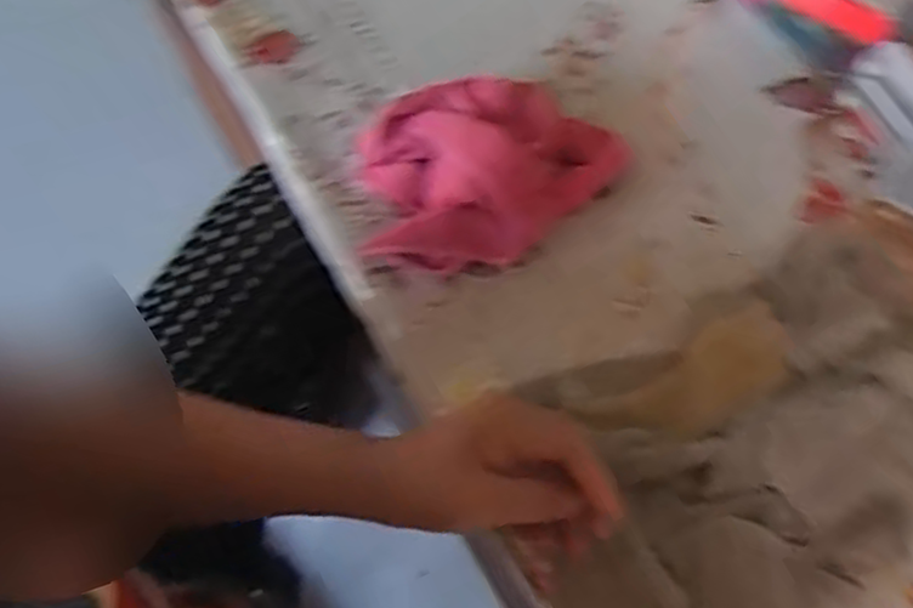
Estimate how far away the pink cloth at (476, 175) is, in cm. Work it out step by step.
Opposite edges: (355, 165), (628, 165)
Actual size: about 16.9 cm
Size in the image = 628 - 355 = 273 px
Focal length: about 840 px
Distance = focal length * actual size / size in the image = 840 * 16.9 / 273 = 52.0 cm
